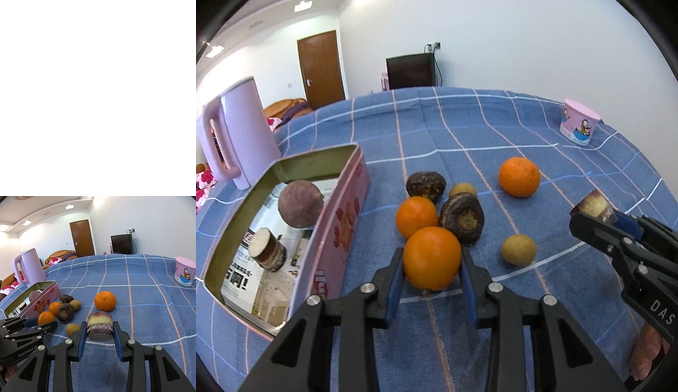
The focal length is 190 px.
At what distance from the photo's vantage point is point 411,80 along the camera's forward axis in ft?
4.823

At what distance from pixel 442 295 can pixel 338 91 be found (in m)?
4.548

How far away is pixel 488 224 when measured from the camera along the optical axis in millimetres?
160

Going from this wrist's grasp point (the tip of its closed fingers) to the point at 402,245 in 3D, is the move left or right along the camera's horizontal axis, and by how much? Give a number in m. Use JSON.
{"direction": "left", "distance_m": 0.024}

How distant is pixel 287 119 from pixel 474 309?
3565 mm

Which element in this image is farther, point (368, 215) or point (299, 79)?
point (299, 79)

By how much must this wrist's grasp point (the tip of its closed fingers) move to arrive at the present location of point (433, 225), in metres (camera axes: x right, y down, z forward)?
(0.001, -0.020, 0.007)

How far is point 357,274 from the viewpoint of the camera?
0.129 meters

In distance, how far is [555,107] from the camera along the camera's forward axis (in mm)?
356

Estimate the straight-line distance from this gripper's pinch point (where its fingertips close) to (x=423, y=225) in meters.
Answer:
0.022

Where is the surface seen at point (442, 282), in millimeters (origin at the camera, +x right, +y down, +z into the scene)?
(6, 43, 97)

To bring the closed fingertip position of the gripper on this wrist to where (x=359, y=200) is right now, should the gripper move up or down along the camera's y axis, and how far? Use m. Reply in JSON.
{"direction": "up", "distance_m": 0.040}

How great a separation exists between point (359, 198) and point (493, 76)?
1.351 metres

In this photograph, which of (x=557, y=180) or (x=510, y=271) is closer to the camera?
(x=510, y=271)

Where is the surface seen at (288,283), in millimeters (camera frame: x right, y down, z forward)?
(-126, 68, 115)

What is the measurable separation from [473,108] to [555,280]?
0.351 m

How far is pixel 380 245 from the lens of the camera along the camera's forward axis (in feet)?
0.486

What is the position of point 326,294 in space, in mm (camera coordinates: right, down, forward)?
(-70, 59, 98)

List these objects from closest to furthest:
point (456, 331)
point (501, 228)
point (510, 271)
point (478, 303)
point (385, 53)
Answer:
point (478, 303) < point (456, 331) < point (510, 271) < point (501, 228) < point (385, 53)

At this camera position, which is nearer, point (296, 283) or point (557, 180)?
point (296, 283)

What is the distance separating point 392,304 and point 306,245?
4.94 inches

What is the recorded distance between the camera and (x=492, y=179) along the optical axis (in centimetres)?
20.6

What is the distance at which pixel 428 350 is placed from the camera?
0.089 meters

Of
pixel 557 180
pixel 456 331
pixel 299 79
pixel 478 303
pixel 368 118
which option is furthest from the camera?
pixel 299 79

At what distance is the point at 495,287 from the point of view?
76mm

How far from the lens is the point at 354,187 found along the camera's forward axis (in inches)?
6.46

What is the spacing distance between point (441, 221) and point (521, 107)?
0.382 metres
